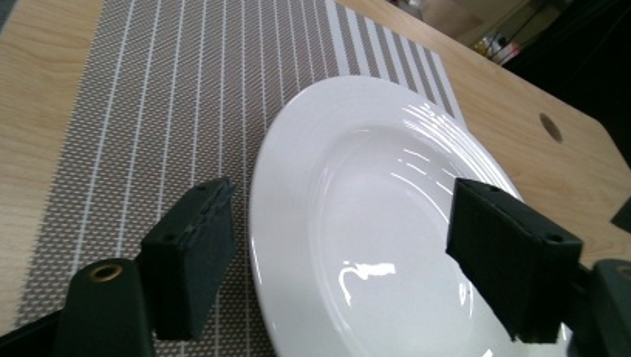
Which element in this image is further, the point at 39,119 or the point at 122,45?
the point at 122,45

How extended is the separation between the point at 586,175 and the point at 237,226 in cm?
49.9

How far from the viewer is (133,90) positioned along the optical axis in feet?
0.520

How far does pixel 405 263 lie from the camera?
197 millimetres

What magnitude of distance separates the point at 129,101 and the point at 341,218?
0.119 metres

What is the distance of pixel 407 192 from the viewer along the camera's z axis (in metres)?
0.218

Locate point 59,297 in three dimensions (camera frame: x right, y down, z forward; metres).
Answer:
(-0.086, 0.040, 0.111)

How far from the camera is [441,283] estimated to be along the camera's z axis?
202 millimetres

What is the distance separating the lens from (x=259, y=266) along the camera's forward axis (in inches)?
4.46

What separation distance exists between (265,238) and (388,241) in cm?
9.9

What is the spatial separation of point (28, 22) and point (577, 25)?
1.679 metres

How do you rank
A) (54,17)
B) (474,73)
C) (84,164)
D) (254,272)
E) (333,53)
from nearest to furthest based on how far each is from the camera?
(254,272) → (84,164) → (54,17) → (333,53) → (474,73)

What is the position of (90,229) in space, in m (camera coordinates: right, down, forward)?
(-0.084, 0.019, 0.124)

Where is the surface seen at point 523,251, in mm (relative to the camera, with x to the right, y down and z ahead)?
(45, 16, 73)

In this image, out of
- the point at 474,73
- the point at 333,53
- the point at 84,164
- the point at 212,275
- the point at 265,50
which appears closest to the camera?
the point at 212,275

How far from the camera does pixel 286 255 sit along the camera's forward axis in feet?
0.408

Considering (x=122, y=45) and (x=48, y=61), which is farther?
(x=122, y=45)

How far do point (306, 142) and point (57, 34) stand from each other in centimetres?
12.4

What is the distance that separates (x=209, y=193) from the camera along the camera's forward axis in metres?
0.086

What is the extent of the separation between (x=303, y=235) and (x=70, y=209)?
8.8 centimetres

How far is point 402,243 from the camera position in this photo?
202 mm

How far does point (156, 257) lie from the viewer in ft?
0.216

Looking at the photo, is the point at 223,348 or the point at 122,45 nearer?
the point at 223,348
